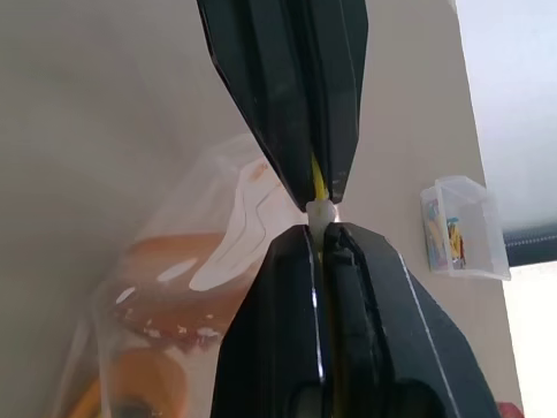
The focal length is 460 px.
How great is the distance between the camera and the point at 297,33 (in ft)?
0.310

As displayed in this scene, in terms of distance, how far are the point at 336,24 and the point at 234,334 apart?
6.6cm

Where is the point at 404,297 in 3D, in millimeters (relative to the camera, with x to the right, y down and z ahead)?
(19, 13, 68)

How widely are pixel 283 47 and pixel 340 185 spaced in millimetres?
32

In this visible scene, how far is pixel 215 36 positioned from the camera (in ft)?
0.291

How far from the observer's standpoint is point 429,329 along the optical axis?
64mm

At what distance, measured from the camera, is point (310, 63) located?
0.308 feet

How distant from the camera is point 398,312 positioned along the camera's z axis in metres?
0.065

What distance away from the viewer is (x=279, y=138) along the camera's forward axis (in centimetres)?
9.4

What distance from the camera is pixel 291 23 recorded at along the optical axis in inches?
3.70

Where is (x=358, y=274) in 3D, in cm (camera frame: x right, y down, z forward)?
(1.3, 1.0, 7.4)

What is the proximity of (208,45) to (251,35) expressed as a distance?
0.033 ft

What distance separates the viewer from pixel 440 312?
0.067 meters

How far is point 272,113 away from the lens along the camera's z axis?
9.2 cm

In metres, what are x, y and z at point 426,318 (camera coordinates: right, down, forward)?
(0.021, 0.016, 0.066)
